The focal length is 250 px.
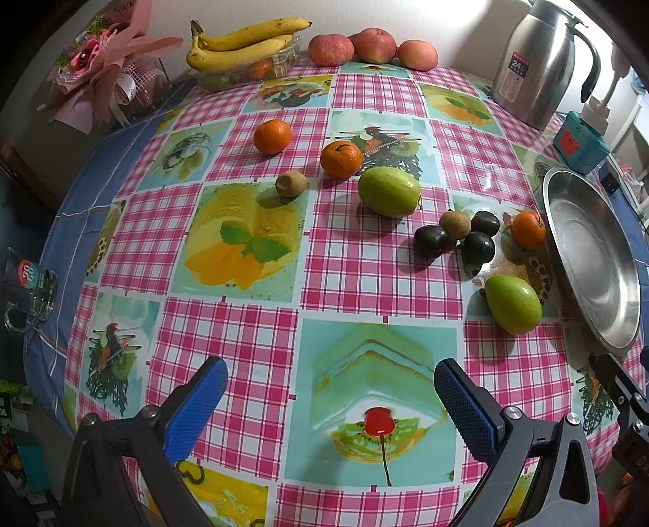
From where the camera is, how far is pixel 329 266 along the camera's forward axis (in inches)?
7.40

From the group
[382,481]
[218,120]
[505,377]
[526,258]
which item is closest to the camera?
[382,481]

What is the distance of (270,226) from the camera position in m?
0.203

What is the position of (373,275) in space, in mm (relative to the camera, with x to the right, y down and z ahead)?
(33, -7, 184)

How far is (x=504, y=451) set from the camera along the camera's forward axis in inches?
1.79

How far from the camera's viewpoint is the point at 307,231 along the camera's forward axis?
20.0 centimetres

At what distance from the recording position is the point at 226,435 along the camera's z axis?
0.470 feet

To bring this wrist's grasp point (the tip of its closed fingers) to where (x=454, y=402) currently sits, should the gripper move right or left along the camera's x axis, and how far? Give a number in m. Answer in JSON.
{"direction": "right", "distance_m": 0.052}

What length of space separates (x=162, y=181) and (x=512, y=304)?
1.226ft

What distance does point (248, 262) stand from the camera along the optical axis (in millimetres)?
193

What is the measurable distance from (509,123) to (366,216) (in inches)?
12.63

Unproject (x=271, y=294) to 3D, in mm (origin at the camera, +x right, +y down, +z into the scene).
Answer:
(-43, 7, 183)

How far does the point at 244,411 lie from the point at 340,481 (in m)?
0.082

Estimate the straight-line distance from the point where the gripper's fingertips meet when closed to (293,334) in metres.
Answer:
0.048

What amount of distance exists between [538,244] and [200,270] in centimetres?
30.2

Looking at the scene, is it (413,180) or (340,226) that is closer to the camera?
(413,180)

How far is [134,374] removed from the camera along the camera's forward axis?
0.162m

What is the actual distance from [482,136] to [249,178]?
29.4 cm

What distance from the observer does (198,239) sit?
20.4cm

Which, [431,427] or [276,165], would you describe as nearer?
[431,427]

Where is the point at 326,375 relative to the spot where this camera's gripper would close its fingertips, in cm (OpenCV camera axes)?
(-0.1, 2.6, 3.0)

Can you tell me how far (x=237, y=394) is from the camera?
0.156m

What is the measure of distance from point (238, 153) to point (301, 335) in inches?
8.37

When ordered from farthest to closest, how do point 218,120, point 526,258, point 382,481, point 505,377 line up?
1. point 218,120
2. point 526,258
3. point 505,377
4. point 382,481

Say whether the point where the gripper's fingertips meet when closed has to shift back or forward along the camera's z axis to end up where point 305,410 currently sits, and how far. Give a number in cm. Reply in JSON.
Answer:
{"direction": "forward", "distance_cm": 2.0}

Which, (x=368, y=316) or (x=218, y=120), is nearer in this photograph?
(x=368, y=316)

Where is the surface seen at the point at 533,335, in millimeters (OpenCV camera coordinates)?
(178, 43, 160)
